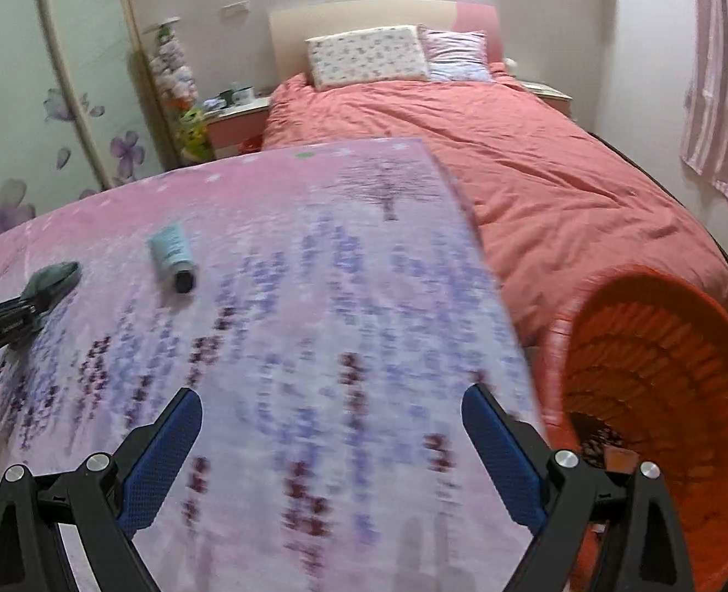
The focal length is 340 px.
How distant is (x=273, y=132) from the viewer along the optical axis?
1284mm

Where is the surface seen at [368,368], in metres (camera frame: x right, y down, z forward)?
(0.003, 0.039, 0.179)

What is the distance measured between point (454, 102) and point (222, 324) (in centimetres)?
160.1

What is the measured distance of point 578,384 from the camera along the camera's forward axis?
32.1 centimetres

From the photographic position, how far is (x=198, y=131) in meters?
1.81

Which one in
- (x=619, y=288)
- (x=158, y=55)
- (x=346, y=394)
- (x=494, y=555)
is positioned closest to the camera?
(x=494, y=555)

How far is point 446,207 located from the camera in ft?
0.93

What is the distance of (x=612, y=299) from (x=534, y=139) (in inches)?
44.09

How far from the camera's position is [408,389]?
170 mm

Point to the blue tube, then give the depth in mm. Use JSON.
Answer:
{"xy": [173, 256], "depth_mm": 220}

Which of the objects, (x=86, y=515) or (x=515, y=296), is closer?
(x=86, y=515)

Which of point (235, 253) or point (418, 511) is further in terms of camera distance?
point (235, 253)

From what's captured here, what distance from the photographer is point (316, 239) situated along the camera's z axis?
260mm

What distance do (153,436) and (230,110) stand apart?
6.934 feet

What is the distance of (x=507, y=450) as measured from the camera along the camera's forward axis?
80mm

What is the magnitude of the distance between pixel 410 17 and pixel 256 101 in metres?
1.11

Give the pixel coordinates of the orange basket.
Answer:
[676, 357]

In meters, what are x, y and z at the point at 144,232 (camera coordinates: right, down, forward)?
(-0.227, -0.067, 0.297)

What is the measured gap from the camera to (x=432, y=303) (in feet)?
0.69
